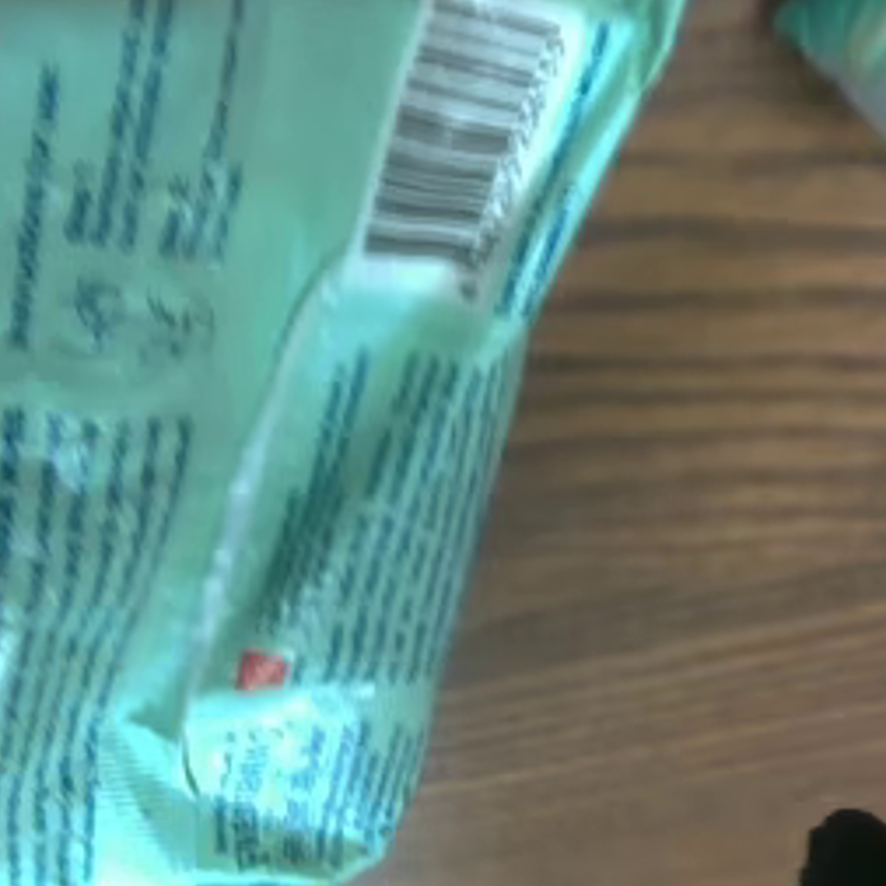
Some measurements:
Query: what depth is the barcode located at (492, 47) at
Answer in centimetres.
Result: The depth is 9.4 cm.
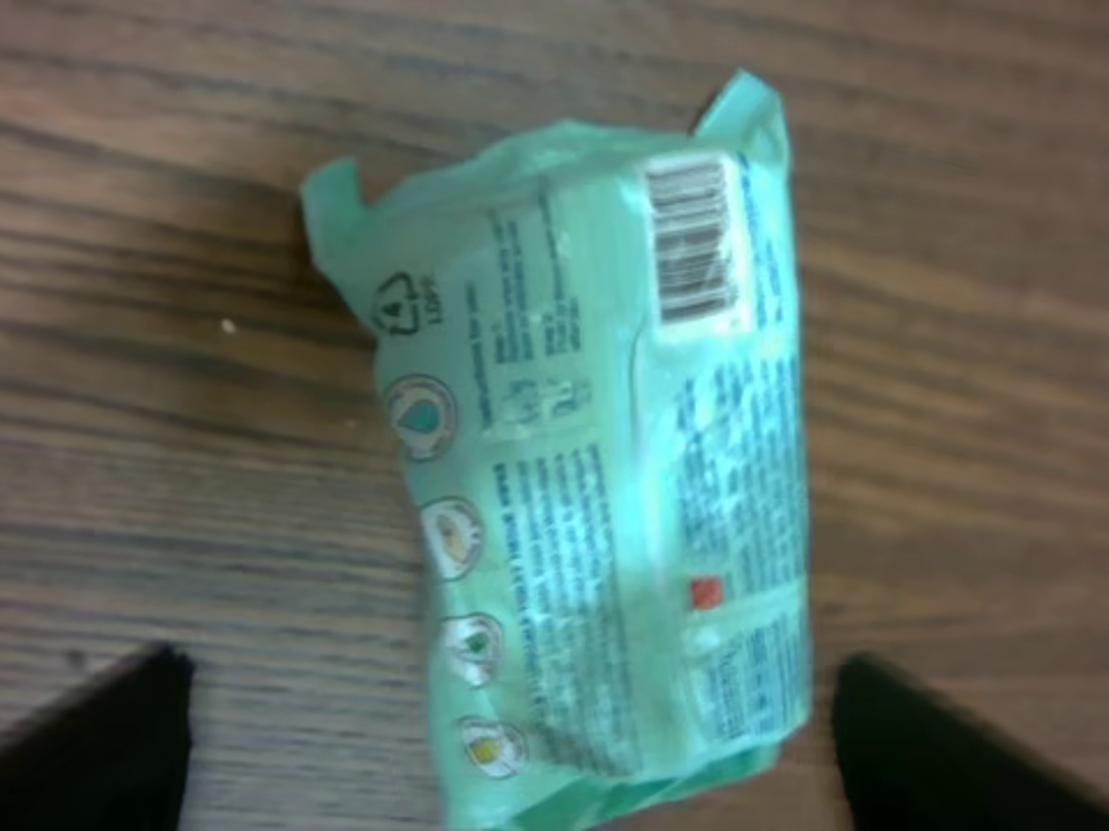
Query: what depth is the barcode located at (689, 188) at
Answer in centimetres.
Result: The depth is 11.4 cm.
